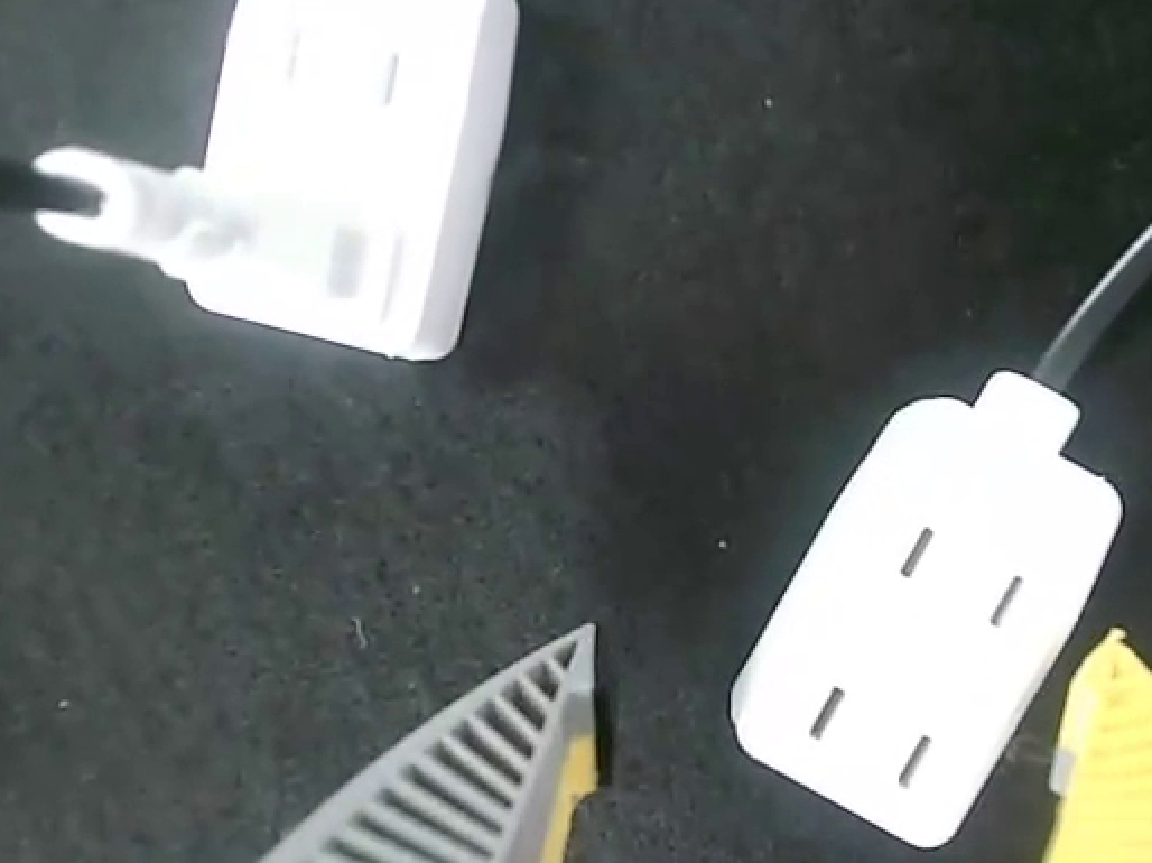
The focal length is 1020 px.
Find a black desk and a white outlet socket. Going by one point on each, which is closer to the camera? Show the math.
Black desk: pixel (303, 604), depth: about 14.6 cm
White outlet socket: pixel (931, 626), depth: about 11.7 cm
Depths: 11.7 < 14.6
Answer: white outlet socket
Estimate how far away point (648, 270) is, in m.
0.139
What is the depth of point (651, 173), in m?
0.138
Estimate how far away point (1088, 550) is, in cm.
11.7
